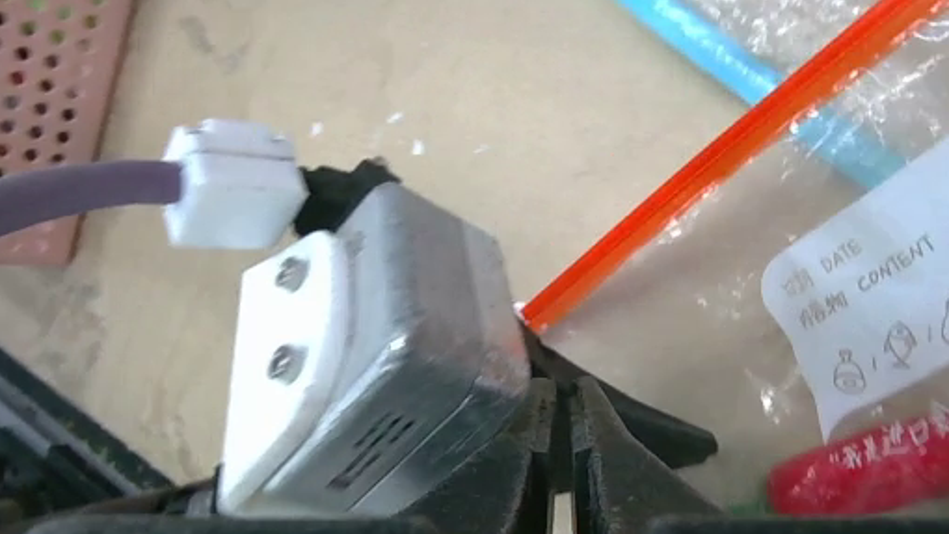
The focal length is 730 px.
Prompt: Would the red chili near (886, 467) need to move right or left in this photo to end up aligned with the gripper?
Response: left

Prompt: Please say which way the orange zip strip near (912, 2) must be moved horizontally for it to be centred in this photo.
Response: left

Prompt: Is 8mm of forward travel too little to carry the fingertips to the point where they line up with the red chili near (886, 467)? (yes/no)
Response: yes

